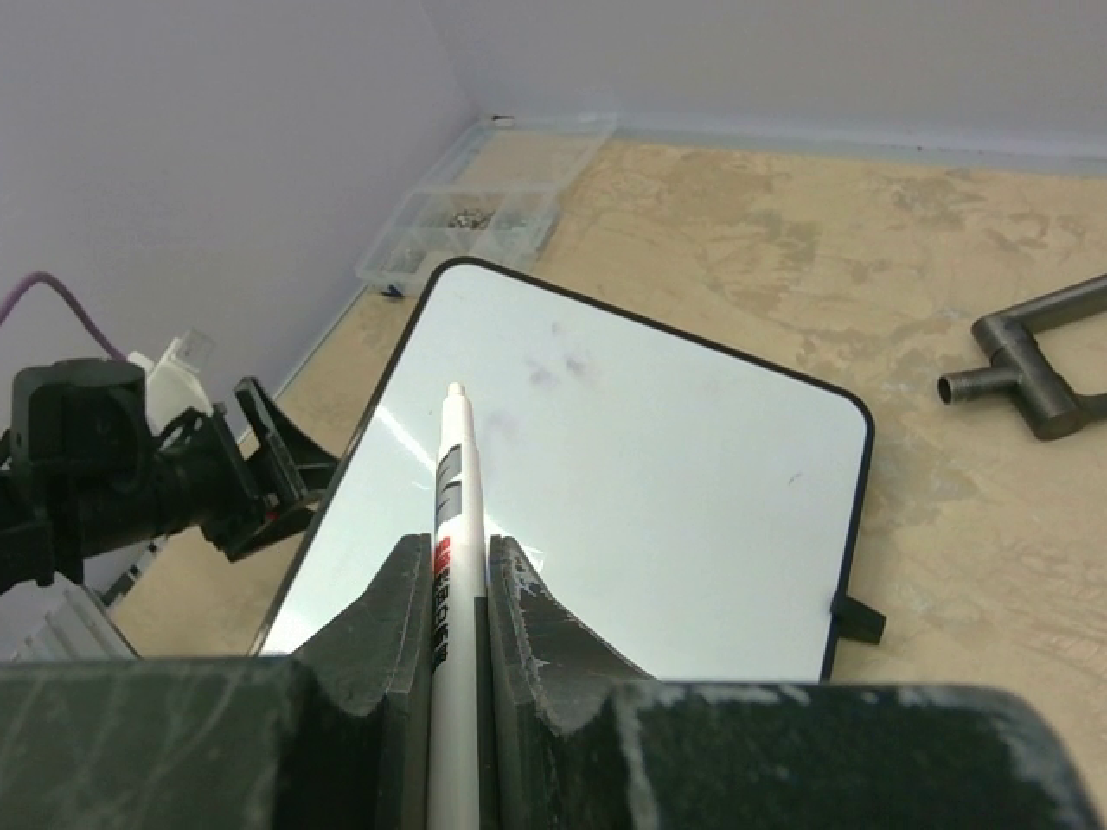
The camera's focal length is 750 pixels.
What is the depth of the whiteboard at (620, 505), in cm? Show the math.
Physical span ≈ 29.9 cm
Endpoints: (350, 453), (849, 550)
Apparent span = √((849 - 350)² + (550 - 453)²) = 508 px
Depth = focal length · physical span / apparent span = 750 · 29.9 / 508 = 44.1 cm
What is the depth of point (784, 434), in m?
0.46
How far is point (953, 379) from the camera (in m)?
0.46
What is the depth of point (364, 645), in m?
0.09
